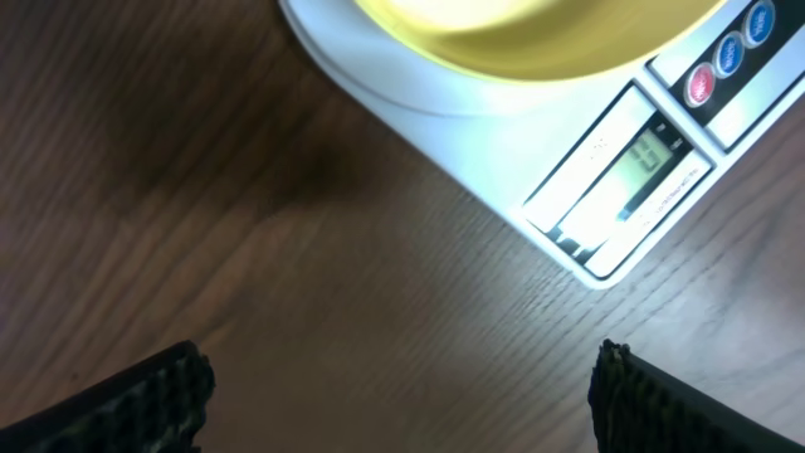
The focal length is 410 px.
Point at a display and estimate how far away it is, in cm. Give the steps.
Position in the image: (605, 208)
Endpoints: (574, 241), (663, 143)
Size in pixels = sqrt((663 - 574)**2 + (241 - 143)**2) = 132 px
Actual size ~ 5.3 cm
Distance from the camera = focal length * actual size / size in pixels = 410 * 5.3 / 132 = 16.5 cm
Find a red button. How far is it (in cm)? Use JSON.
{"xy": [699, 86], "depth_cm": 16.1}
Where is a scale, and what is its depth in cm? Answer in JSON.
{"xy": [591, 156], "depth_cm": 16.6}
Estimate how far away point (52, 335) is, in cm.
21.0
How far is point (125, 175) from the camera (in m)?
0.191
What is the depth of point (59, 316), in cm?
20.7
